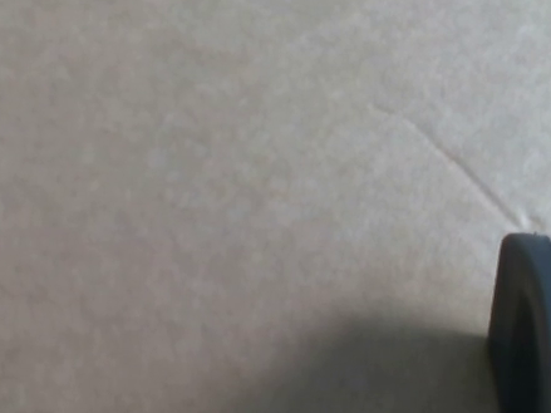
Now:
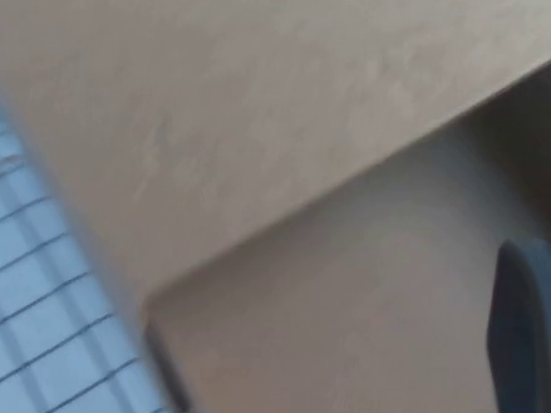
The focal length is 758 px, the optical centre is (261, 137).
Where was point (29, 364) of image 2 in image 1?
out of view
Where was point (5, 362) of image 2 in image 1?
out of view
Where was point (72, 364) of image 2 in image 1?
out of view
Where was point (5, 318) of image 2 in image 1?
out of view
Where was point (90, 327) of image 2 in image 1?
out of view
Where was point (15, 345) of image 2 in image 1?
out of view
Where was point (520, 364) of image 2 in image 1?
on the gripper
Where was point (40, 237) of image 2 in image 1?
out of view
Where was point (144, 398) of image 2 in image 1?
out of view
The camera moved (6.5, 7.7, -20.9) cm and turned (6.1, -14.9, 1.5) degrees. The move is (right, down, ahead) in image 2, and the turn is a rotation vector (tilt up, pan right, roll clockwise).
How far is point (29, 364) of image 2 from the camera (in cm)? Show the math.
Match in image 1: out of view, so can't triangulate
Depth by eye ≈ 53.0 cm
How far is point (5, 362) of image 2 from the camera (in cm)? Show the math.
Match in image 1: out of view, so can't triangulate
Depth by eye ≈ 53.2 cm
